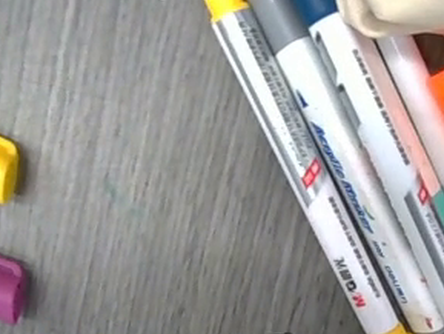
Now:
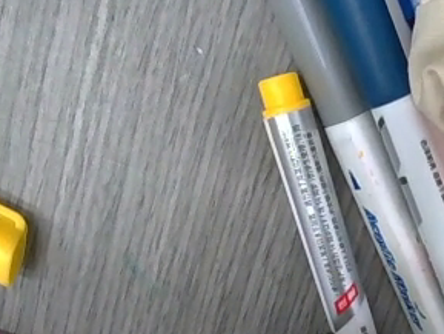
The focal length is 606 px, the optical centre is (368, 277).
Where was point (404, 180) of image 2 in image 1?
[342, 88]
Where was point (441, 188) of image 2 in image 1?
[374, 91]
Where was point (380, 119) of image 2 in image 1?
[316, 34]
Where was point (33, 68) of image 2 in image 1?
[20, 17]
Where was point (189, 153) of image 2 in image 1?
[157, 86]
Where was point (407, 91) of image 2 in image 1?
[336, 8]
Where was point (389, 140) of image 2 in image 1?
[325, 52]
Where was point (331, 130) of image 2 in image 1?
[276, 55]
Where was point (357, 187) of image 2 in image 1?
[304, 104]
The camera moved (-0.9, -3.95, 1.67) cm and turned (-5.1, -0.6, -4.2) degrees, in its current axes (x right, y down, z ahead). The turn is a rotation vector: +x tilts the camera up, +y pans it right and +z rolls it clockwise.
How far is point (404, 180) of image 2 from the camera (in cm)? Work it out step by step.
Same point in image 1: (342, 88)
Lens distortion: small
Corrected for the turn = (342, 88) rotated by (5.1, 0.6, 4.2) degrees = (364, 26)
Shift in y = 26 - 180 = -154 px
Pixels from centre = 26 - 277 = -251 px
Depth = (focal length * move down - pixels from centre * move ahead) / shift = (606 * (-3.95) - (-251) * 1.67) / (-154) = (-2393.7 - (-419.17)) / (-154) = -1974.53 / (-154) = 12.8 cm
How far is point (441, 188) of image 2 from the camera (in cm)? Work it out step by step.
Same point in image 1: (374, 91)
Lens distortion: small
Corrected for the turn = (374, 91) rotated by (5.1, 0.6, 4.2) degrees = (397, 31)
Shift in y = 31 - 188 = -157 px
Pixels from centre = 31 - 277 = -246 px
Depth = (focal length * move down - pixels from centre * move ahead) / shift = (606 * (-3.95) - (-246) * 1.67) / (-157) = (-2393.7 - (-410.82)) / (-157) = -1982.88 / (-157) = 12.6 cm
